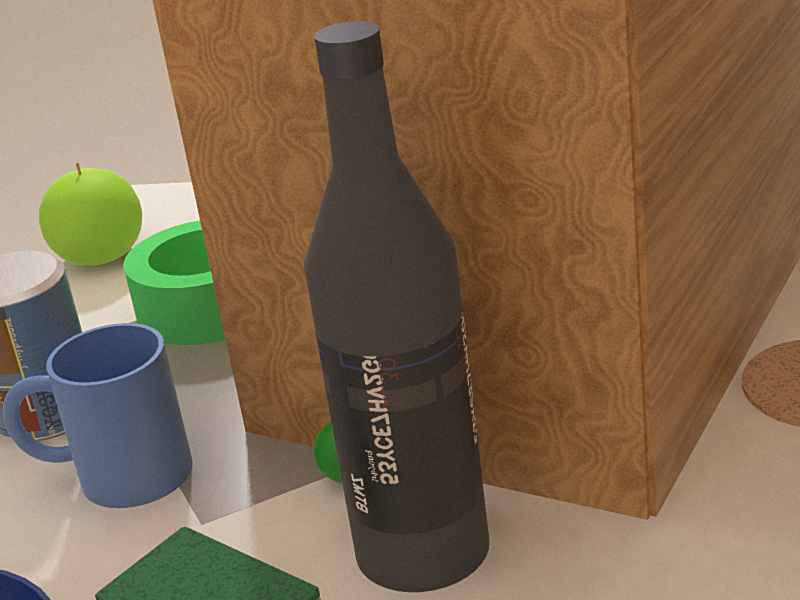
Estimate the distance that separates the mug located at (111,416) and the bottle located at (391,340). Give it in m. Format: JSON
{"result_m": 0.225}

With the gripper opened to 0.27 m, will the mug located at (111,416) fit between the fingers? Format: JSON
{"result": true}

width of the bottle in m? Format: JSON
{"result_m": 0.074}

Of the bottle and the mug located at (111,416), which has the smaller depth? Format: JSON
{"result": "bottle"}

